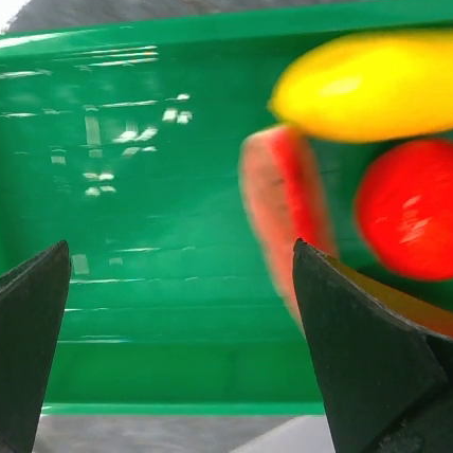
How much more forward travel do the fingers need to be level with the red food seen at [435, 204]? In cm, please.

5.3 cm forward.

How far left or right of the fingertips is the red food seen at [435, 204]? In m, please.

Should be 0.130 m to the right.

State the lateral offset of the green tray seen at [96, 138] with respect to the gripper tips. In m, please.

From here, 0.055 m to the left.

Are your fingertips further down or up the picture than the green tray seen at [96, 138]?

The fingertips are further down in the picture.

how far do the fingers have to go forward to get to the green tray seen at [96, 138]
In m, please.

Around 0.127 m to go.

